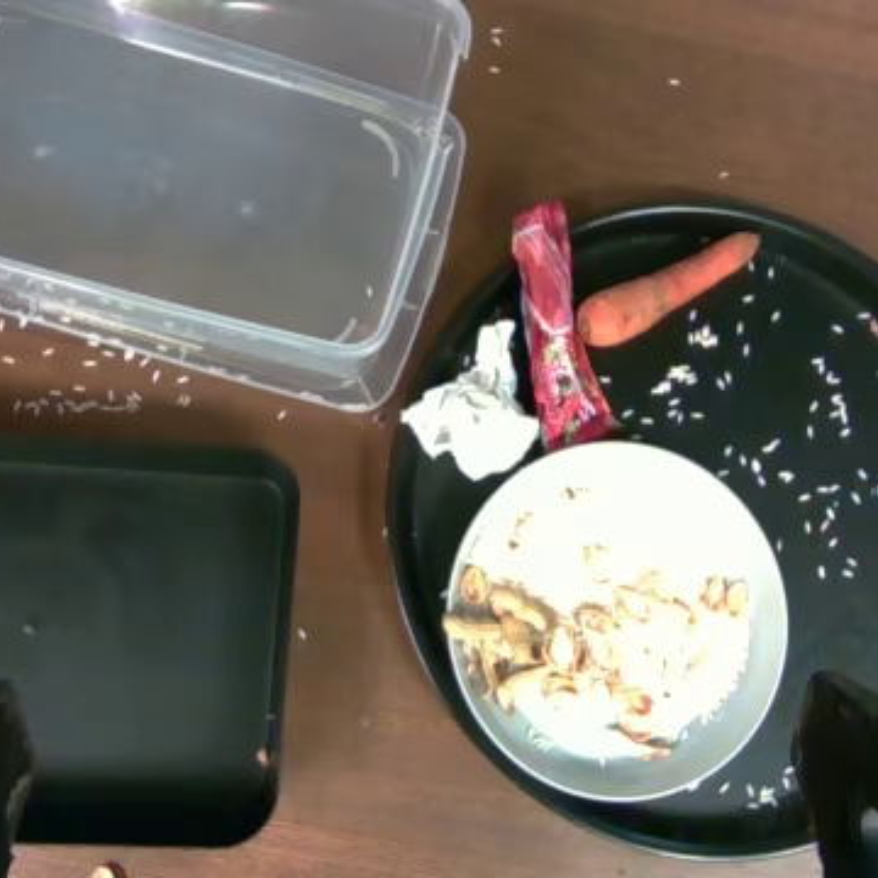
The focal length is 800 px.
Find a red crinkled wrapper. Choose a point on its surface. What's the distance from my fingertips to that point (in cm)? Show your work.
Where the fingertips would meet: pixel (410, 720), depth ~ 9.5 cm
Red crinkled wrapper: pixel (576, 418), depth ~ 43.9 cm
Ahead = object depth - fingertip depth = 43.9 - 9.5 = 34.4 cm
Right of the fingertips ~ 8.8 cm
Down from the fingertips ~ -4.6 cm
Distance = sqrt(ahead**2 + right**2 + down**2) = sqrt(34.4**2 + 8.8**2 + (-4.6)**2) = 35.8 cm
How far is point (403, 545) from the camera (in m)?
0.420
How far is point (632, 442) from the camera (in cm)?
45.4
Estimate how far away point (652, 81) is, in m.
0.498
